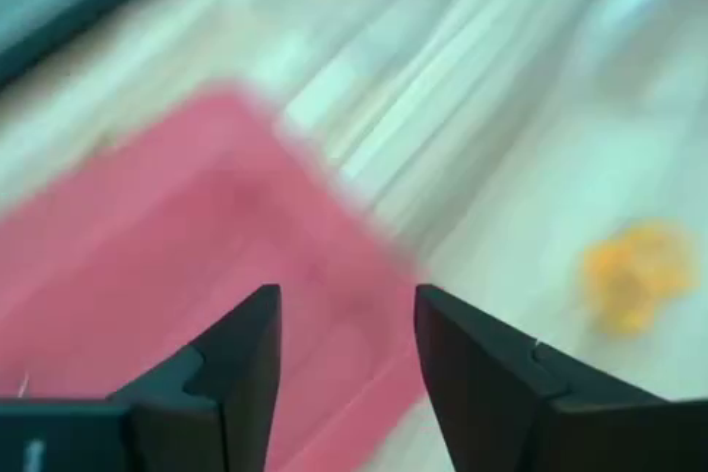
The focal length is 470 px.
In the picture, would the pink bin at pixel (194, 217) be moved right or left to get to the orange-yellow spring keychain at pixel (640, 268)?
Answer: Right
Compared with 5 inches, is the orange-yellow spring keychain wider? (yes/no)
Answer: No
